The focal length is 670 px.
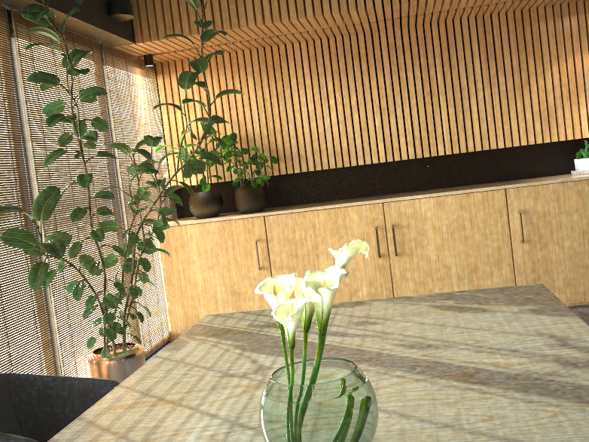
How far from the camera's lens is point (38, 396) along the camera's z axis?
306cm

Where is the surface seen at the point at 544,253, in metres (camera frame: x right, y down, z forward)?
(2.47, 0.32, 6.53)

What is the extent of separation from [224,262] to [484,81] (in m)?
3.38

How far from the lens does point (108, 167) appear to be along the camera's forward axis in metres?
6.19

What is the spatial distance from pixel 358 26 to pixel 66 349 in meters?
4.16

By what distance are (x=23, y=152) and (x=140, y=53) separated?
8.12 ft

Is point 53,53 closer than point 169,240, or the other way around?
point 53,53

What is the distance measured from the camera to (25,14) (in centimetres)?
432

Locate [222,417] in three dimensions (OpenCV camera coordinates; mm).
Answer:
(-223, 611, 2113)

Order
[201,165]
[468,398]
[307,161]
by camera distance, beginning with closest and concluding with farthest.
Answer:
[468,398], [201,165], [307,161]

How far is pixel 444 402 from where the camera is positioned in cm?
198

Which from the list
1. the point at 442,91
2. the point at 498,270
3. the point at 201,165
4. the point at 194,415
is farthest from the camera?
the point at 442,91

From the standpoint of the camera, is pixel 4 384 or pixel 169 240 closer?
pixel 4 384

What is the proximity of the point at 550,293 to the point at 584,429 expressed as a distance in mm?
1617

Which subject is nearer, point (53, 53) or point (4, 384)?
point (4, 384)

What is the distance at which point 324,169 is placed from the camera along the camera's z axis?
7415 millimetres

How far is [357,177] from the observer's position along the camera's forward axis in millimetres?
7563

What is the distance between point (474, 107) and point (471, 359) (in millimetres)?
5205

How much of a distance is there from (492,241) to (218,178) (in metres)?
3.05

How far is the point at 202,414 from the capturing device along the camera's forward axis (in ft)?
7.10

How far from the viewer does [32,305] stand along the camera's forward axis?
4776 mm

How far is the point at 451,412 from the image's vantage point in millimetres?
1901

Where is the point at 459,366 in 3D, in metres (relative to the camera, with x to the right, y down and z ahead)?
(0.57, 0.50, 2.29)
